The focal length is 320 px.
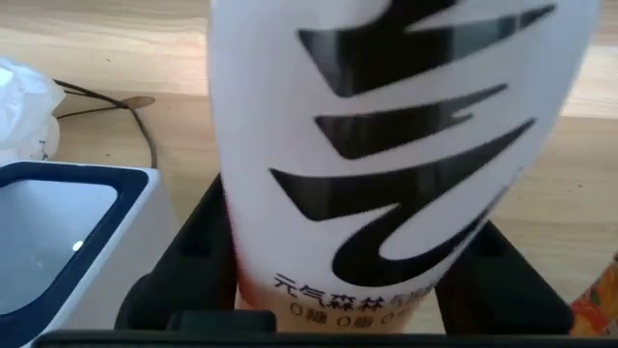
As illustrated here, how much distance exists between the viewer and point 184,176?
28.4cm

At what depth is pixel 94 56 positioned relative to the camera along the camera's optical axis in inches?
17.21

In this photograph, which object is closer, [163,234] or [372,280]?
[372,280]

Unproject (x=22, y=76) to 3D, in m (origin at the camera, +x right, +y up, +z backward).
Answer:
(-0.260, 0.087, -0.287)

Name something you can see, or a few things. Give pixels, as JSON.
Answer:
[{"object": "bottle", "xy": [386, 144]}, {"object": "scanner", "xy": [58, 232]}]

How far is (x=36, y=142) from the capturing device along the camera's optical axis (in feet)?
0.834

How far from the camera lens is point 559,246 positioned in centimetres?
21.7

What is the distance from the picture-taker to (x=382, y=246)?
6.5 cm

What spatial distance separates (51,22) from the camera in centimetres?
41.7

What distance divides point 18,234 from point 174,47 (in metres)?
0.334

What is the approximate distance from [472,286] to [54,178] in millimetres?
192

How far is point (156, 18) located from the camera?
40.0 centimetres

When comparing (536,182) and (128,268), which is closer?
(128,268)

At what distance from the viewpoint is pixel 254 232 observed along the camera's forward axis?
2.83 inches

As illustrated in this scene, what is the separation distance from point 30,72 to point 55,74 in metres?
0.211

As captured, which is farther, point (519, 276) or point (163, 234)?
point (163, 234)

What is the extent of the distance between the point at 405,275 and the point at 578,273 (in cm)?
19.9

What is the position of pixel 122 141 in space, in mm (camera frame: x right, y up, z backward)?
(-200, 34, -338)
